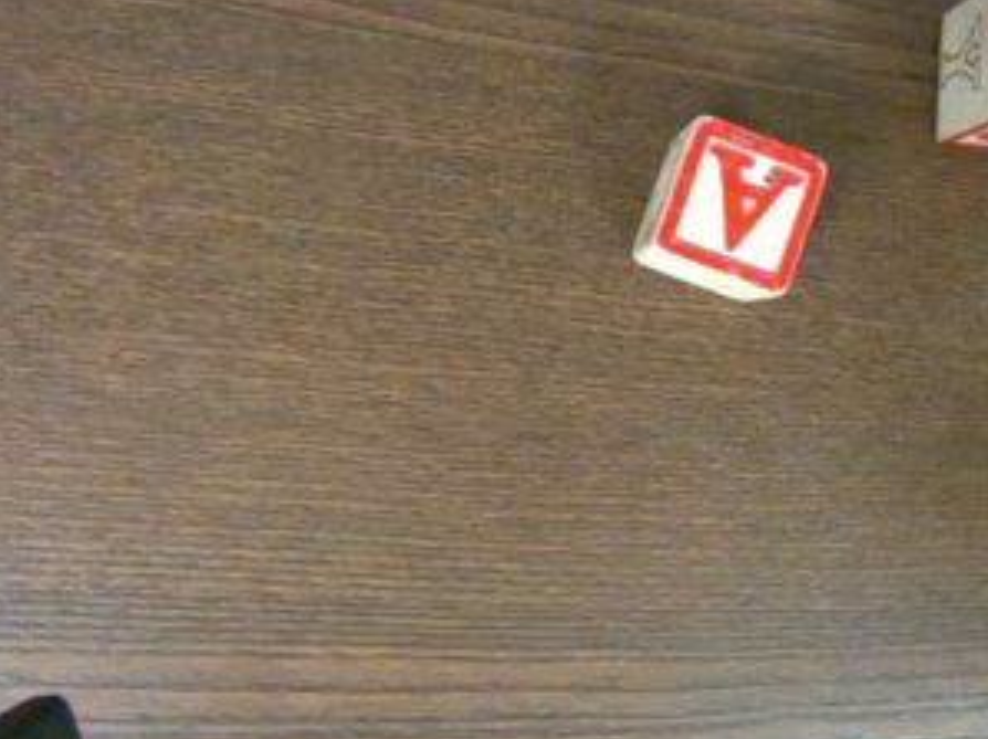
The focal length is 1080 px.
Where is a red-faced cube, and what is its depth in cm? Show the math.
Location: (737, 197)
Edge pixels: (704, 285), (760, 136)
Size in pixels = √((760 − 704)² + (285 − 136)²) = 159 px
Real size ≈ 3.3 cm
Distance = focal length × real size / size in pixels = 1080 × 3.3 / 159 = 22.4 cm
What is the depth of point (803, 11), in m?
0.258
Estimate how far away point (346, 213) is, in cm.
24.4
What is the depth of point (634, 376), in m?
0.253
